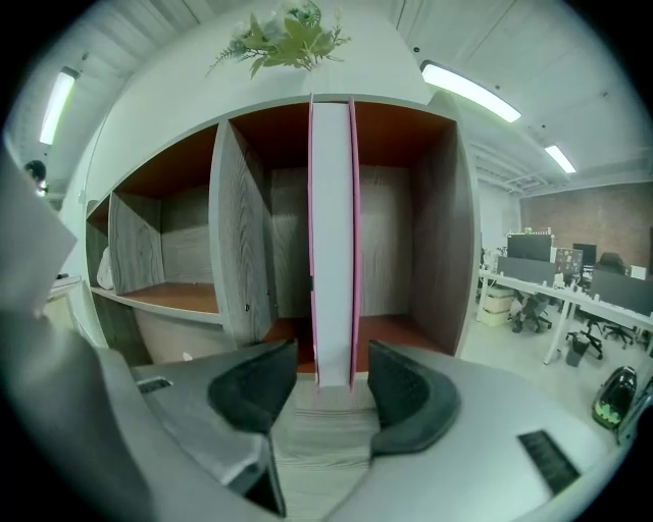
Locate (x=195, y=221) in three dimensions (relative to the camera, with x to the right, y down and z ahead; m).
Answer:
(-0.278, -0.088, 0.262)

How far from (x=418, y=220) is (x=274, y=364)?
0.26m

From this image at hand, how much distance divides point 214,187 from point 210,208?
2.1 centimetres

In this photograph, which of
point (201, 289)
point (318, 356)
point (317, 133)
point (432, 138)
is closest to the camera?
point (317, 133)

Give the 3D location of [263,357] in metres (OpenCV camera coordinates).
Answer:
(-0.034, 0.050, 0.071)

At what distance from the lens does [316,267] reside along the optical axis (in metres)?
0.10

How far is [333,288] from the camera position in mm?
103

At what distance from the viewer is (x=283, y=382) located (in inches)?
3.26

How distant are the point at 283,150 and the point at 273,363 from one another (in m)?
0.24

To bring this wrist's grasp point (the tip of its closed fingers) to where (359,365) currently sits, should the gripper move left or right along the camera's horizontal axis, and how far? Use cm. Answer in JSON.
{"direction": "right", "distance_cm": 4.5}

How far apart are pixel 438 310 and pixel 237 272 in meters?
0.26

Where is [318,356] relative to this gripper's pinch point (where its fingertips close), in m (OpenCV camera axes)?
(0.000, 0.020, 0.003)

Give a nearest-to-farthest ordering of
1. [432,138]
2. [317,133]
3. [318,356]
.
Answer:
[317,133], [318,356], [432,138]

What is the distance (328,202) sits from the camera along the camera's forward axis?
9.4 centimetres

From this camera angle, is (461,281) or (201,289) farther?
(201,289)

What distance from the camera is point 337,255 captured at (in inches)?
3.92

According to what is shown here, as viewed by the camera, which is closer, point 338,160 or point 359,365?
point 338,160

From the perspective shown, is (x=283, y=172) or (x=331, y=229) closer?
(x=331, y=229)

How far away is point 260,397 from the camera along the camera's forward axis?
0.202 ft

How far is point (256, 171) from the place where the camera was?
7.30 inches

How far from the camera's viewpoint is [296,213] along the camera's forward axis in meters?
0.25

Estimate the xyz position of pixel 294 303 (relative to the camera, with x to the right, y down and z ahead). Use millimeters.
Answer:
(-59, 72, 268)

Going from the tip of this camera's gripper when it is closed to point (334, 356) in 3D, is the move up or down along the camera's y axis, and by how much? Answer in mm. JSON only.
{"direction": "down", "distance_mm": 20}

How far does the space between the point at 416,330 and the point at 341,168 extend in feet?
0.83

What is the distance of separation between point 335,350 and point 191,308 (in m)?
0.18

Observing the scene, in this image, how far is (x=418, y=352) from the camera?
3.03 inches

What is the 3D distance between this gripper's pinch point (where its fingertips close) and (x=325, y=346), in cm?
1.2
